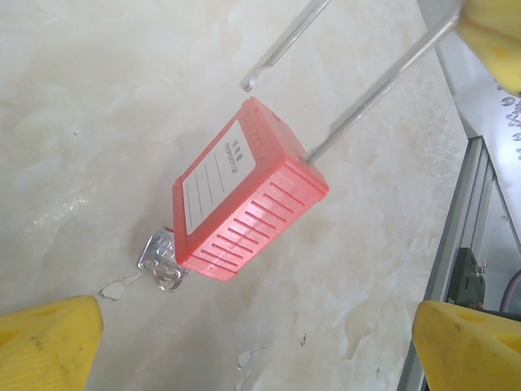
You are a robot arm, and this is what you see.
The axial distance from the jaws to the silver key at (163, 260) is 4 centimeters.
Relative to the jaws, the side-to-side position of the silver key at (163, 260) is 4 centimeters to the left.
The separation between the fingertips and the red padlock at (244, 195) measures 4 centimeters.
